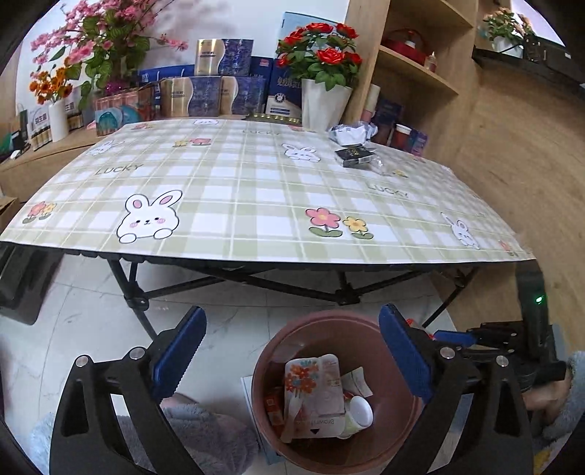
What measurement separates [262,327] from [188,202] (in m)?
0.519

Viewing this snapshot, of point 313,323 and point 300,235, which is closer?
point 300,235

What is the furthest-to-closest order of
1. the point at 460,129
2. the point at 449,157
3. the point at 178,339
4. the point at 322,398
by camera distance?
1. the point at 449,157
2. the point at 460,129
3. the point at 322,398
4. the point at 178,339

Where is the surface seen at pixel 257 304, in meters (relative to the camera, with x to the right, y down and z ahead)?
(-0.110, 0.201, 0.711)

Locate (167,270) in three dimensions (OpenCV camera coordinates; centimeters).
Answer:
(-45.1, 10.1, 73.2)

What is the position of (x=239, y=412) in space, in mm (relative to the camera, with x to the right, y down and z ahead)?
(-131, 433, 445)

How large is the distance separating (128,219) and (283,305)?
59.9cm

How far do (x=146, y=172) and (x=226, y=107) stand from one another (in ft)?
2.107

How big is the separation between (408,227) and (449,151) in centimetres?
78.4

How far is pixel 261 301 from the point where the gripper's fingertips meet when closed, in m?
0.622

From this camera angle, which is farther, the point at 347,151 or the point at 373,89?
the point at 373,89

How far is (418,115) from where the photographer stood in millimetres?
819

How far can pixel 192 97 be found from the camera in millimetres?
651

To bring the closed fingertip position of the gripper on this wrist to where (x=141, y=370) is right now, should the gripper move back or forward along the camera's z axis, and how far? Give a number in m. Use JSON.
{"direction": "back", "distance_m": 0.076}

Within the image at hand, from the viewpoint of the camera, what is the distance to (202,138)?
0.413m

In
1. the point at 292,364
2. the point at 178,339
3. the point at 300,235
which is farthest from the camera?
the point at 292,364

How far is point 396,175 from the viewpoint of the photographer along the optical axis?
0.453m

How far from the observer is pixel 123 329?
52.1cm

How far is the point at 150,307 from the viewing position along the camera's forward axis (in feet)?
1.992

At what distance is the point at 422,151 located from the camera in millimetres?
837

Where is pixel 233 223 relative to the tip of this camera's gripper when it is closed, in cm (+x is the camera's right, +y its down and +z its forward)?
(-5.7, -5.4, 9.0)

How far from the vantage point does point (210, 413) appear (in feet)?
0.902

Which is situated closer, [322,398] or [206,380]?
[322,398]

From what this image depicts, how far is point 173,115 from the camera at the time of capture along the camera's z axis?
68.4 cm

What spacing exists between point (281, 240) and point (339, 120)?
662 millimetres

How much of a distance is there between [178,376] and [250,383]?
47.8cm

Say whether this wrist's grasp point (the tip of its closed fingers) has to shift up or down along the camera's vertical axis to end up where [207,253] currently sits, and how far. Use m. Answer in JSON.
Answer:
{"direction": "up", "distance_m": 0.026}
